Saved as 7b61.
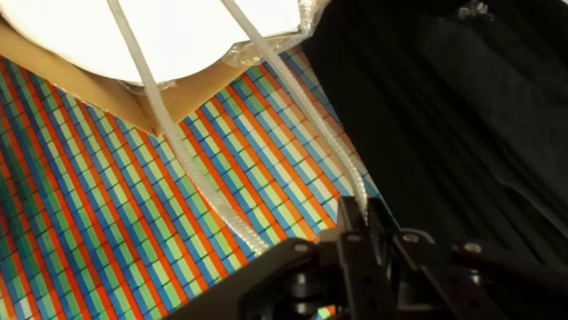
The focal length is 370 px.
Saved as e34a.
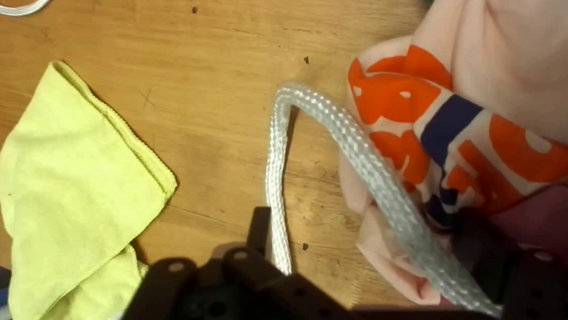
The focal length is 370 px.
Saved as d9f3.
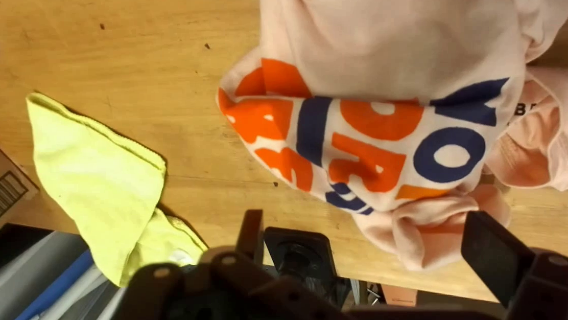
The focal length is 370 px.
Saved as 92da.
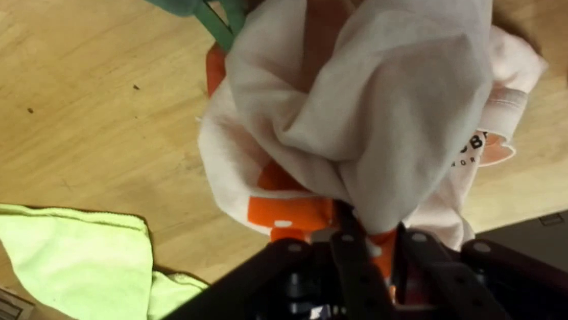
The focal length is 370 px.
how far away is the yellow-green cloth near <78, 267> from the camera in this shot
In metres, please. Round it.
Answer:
Close to 0.42 m.
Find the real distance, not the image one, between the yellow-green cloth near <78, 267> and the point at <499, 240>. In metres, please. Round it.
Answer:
Somewhere around 0.79 m.
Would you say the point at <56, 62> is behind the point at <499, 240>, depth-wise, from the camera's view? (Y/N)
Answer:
N.
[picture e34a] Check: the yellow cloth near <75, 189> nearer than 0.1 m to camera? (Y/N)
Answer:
N.
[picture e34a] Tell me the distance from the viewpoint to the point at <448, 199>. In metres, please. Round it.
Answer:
Roughly 0.16 m from the viewpoint.
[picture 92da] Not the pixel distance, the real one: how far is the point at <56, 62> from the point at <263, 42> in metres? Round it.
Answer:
0.20 m
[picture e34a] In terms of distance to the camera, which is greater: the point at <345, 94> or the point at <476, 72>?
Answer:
The point at <345, 94>, I'd say.
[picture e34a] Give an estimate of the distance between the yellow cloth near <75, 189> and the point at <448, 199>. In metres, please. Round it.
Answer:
Just about 0.32 m.
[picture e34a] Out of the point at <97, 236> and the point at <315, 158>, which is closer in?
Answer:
The point at <315, 158> is nearer.
